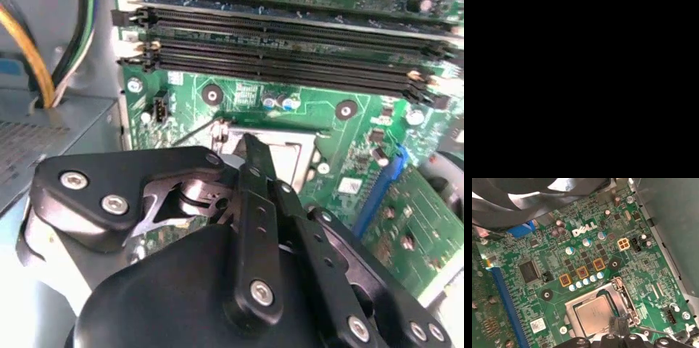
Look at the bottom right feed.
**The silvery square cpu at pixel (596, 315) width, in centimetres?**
around 3.3 centimetres

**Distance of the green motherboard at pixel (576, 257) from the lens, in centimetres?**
around 18.2 centimetres

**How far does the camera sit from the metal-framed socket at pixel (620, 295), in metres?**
around 0.173 metres

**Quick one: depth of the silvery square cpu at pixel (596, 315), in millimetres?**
around 170 millimetres

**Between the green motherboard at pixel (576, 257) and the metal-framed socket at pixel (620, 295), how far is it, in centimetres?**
around 5.9 centimetres

